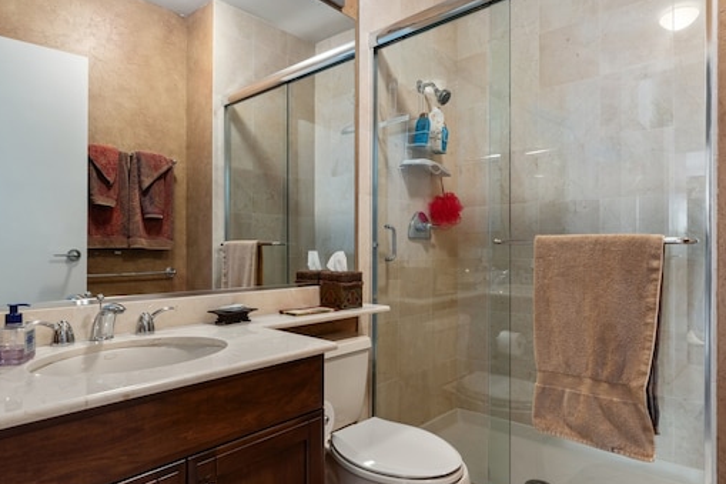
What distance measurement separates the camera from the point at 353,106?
2.01 meters

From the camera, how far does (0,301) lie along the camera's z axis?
43.6 inches

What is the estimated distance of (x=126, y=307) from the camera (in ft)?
4.17

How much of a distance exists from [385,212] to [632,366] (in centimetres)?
122

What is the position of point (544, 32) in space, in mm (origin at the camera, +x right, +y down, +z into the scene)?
(961, -1107, 2330)

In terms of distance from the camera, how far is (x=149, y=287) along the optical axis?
134cm

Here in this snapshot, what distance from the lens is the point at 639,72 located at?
6.72 ft

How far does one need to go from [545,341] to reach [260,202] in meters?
1.19

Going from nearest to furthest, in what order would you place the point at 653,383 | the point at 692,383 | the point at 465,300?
1. the point at 653,383
2. the point at 692,383
3. the point at 465,300

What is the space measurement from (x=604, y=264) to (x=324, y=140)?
4.00ft

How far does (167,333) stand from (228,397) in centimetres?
45

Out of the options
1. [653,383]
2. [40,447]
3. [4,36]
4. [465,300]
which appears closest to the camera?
[40,447]

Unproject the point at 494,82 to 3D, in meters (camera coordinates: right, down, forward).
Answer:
(0.70, -0.84, 2.33)

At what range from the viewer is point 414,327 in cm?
230

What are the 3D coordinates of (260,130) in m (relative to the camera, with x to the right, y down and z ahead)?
(-0.38, -0.41, 1.67)

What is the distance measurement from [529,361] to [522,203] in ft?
2.64

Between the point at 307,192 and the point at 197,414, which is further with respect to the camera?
the point at 307,192

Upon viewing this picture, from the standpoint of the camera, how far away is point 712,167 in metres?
1.27

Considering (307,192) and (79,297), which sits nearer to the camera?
(79,297)

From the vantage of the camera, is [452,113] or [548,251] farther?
[452,113]

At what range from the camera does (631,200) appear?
2016mm

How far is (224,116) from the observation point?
153 centimetres

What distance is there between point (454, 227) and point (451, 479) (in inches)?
55.3
